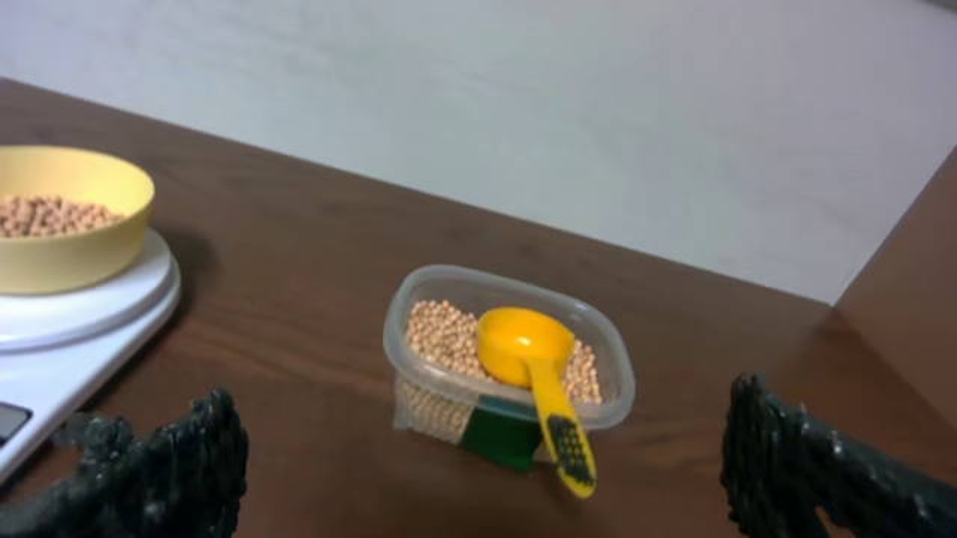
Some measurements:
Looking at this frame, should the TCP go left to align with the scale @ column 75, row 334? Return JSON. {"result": true}
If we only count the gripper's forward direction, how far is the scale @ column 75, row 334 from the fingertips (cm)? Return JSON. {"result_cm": 15.9}
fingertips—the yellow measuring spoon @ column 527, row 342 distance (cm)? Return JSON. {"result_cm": 23.5}
